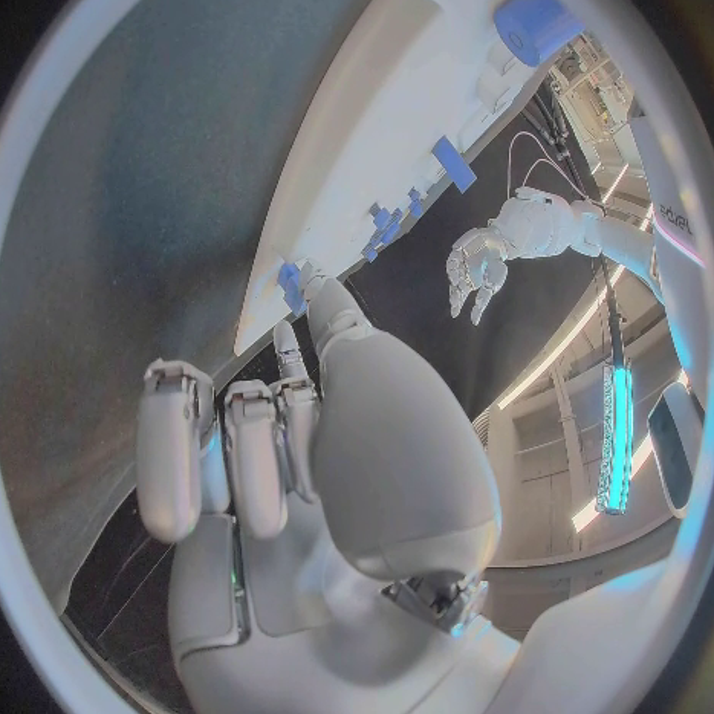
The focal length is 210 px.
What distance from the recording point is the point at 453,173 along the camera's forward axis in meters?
0.123

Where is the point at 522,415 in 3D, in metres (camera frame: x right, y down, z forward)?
(2.571, 0.709, 2.589)

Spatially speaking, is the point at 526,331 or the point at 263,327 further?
the point at 526,331

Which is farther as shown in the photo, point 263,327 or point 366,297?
point 366,297

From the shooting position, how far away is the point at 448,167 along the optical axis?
0.402 ft

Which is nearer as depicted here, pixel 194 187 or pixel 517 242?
pixel 194 187

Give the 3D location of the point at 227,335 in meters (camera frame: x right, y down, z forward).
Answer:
(-0.098, -0.013, 0.138)

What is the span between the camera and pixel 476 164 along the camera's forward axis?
0.598 meters

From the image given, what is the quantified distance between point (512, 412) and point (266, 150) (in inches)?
143.43

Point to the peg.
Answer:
(292, 277)

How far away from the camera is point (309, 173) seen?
0.066 metres

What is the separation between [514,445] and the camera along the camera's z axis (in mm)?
2552

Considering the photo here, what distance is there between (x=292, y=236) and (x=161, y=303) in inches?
2.42

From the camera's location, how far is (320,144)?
0.058 m

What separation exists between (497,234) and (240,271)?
1.354ft

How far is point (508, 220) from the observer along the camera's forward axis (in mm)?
287

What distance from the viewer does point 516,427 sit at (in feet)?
8.713

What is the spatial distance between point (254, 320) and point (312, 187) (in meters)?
0.112
